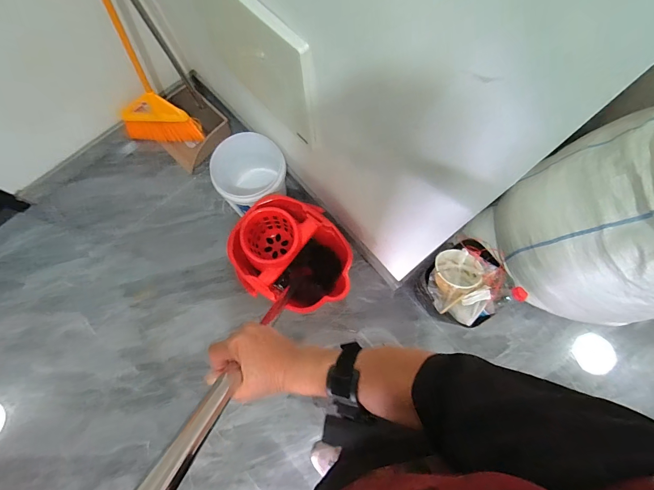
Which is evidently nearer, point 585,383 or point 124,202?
point 585,383

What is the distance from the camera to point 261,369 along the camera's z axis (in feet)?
1.265

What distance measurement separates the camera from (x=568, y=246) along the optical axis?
901mm

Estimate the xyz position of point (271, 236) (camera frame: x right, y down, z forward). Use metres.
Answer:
(-0.181, -0.028, 1.086)

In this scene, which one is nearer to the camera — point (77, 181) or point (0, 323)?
point (0, 323)

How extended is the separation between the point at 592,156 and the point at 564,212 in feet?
0.516

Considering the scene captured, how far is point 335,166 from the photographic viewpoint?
0.867 m

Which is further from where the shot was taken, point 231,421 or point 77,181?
point 77,181

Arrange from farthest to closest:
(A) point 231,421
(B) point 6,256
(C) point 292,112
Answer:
(B) point 6,256 > (A) point 231,421 > (C) point 292,112

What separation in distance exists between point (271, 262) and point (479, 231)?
29.18 inches

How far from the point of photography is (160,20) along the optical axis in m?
1.219

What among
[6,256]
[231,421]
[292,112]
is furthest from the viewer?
[6,256]

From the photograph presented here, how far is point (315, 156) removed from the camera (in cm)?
90.3

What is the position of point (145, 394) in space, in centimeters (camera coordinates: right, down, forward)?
(-62.6, 51.8, 115.0)

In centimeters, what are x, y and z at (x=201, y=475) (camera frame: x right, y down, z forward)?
(-39.5, 72.8, 105.2)

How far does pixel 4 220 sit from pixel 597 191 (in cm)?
204.9

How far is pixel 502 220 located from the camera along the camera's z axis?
1.079 metres

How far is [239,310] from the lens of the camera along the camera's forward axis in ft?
3.894

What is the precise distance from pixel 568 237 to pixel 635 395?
0.685 m

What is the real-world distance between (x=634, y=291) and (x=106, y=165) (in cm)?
184.8

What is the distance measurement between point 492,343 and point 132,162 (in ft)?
5.213

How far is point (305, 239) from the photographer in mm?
1011

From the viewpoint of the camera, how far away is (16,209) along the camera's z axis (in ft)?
4.408
